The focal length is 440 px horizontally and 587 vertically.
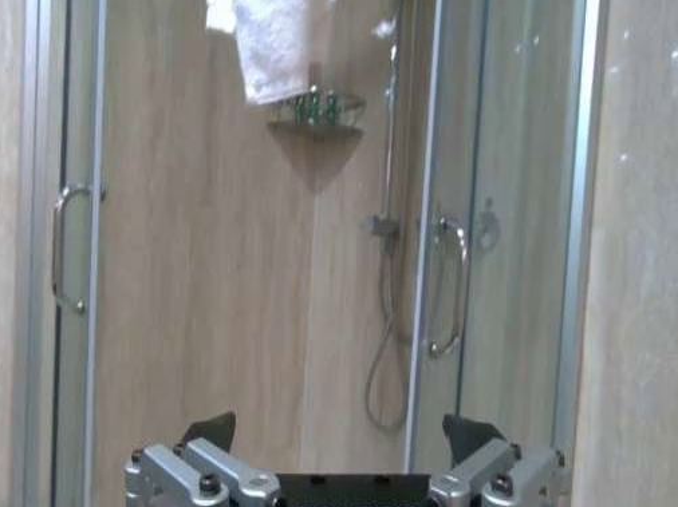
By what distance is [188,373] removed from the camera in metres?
1.22

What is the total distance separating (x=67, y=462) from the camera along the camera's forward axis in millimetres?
663

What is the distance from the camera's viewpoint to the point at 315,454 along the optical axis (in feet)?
4.63

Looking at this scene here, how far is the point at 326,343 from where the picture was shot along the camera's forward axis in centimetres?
140.4

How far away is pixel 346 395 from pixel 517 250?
663 millimetres

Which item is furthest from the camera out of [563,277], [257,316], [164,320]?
[257,316]

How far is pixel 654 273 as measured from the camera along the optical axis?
2.501ft

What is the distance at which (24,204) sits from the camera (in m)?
0.94

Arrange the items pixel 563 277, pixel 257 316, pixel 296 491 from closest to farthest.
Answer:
pixel 296 491 < pixel 563 277 < pixel 257 316

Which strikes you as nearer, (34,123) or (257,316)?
(34,123)

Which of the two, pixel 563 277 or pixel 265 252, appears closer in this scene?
pixel 563 277

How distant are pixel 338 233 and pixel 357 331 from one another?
248mm

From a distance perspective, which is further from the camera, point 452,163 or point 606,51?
point 606,51

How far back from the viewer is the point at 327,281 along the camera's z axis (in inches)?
55.91

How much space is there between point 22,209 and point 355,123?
89.1 cm

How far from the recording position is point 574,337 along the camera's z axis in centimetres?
84.5

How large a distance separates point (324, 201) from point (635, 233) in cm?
88.5

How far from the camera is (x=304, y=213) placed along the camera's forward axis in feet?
4.80

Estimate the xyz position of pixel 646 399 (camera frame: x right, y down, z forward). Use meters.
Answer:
(0.530, 0.190, 0.766)

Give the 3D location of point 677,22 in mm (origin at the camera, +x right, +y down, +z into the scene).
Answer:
(550, -282, 754)

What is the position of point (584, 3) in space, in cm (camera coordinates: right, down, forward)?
(43.1, -32.9, 80.3)

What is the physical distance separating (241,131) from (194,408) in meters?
0.63

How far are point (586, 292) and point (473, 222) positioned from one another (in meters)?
0.36
